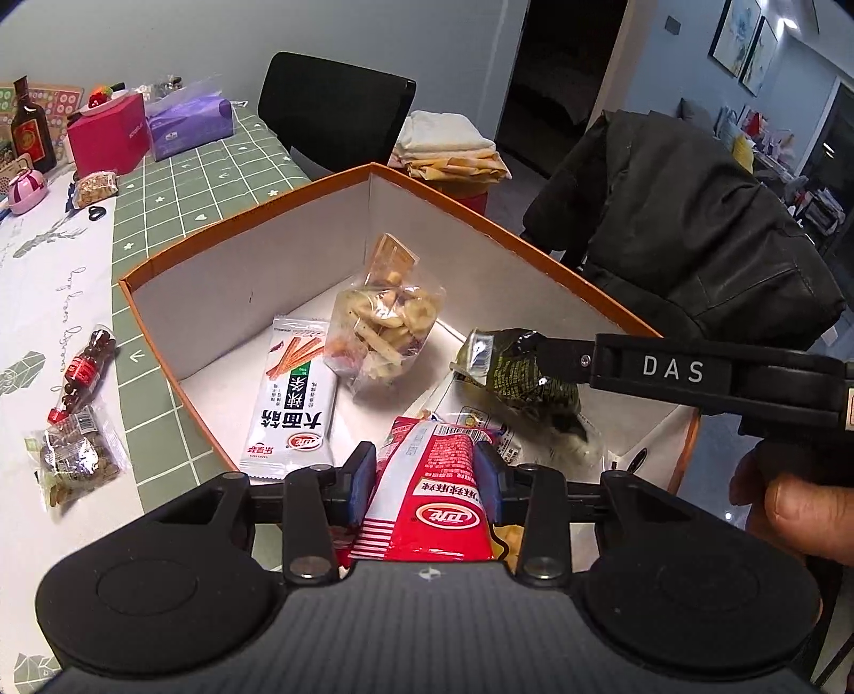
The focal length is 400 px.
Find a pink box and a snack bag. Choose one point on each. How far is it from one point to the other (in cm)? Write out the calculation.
Pink box: pixel (123, 128), depth: about 41.5 cm
Snack bag: pixel (380, 324), depth: about 25.3 cm
Gap in the image plane: about 57.2 cm
Depth gap = 41.5 - 25.3 = 16.2 cm
Distance = sqrt(gap in the image plane^2 + depth gap^2) = sqrt(57.2^2 + 16.2^2) = 59.4 cm
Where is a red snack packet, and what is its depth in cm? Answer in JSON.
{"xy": [434, 461], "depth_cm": 14.1}
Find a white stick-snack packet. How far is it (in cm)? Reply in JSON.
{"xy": [292, 415], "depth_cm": 26.2}
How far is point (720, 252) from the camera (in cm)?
42.7
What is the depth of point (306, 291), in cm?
32.7
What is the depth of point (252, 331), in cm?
30.1
